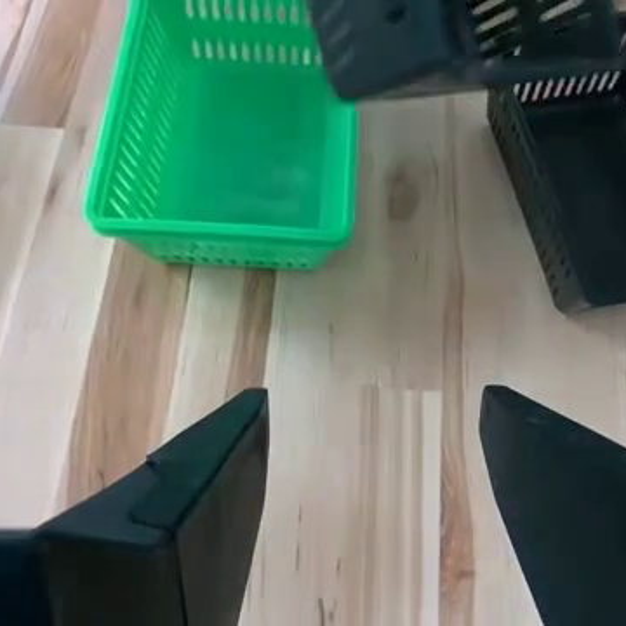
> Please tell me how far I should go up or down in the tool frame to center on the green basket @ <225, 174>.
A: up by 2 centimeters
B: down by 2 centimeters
A
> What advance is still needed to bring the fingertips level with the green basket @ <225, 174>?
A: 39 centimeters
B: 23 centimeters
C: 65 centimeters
B
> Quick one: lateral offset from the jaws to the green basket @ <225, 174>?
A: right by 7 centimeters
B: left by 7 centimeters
B
